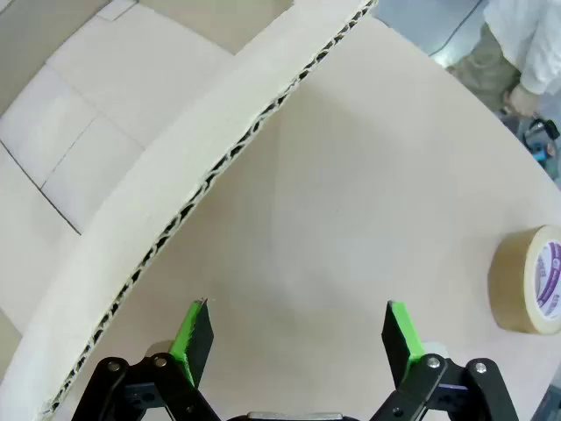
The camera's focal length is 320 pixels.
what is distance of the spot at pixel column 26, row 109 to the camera 10 inches or so.
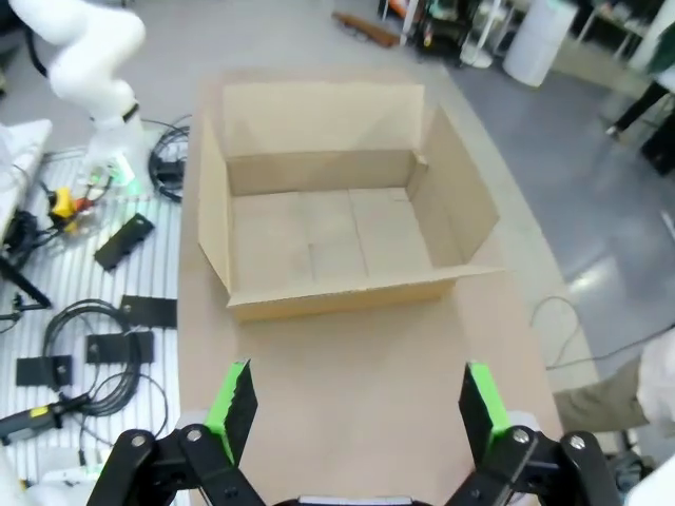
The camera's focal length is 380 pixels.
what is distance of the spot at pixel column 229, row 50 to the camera 96 inches or so.
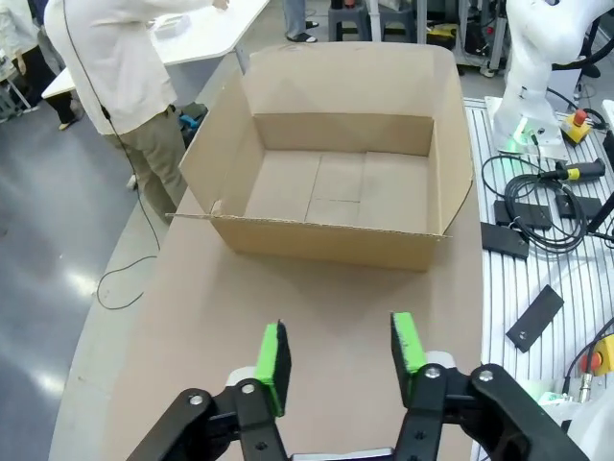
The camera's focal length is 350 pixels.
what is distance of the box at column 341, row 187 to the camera 26 inches or so.
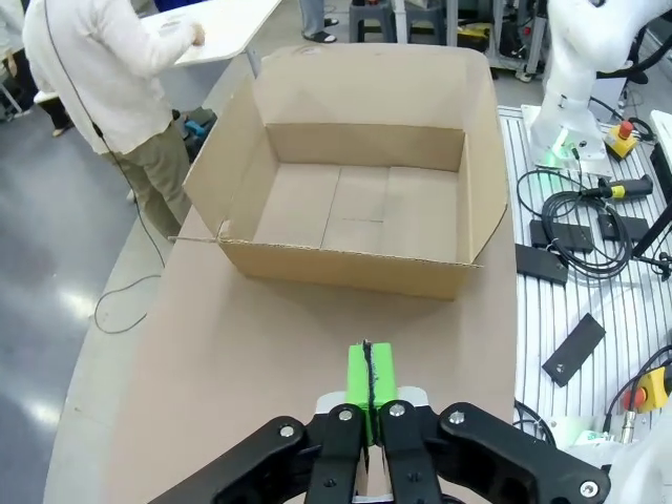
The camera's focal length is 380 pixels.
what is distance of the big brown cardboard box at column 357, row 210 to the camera 26 inches or so.
